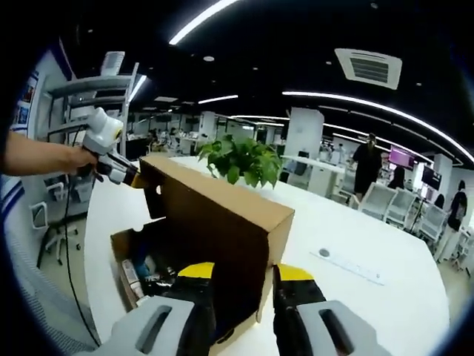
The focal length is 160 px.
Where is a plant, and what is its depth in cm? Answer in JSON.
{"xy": [238, 159], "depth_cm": 59.7}
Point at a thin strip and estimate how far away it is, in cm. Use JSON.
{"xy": [348, 265], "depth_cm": 36.0}
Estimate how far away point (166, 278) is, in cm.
24.0
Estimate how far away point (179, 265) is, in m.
0.283
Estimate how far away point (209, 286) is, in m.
0.072
